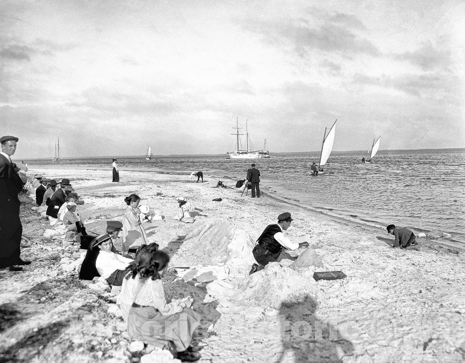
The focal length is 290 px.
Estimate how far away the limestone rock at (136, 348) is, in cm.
331.1
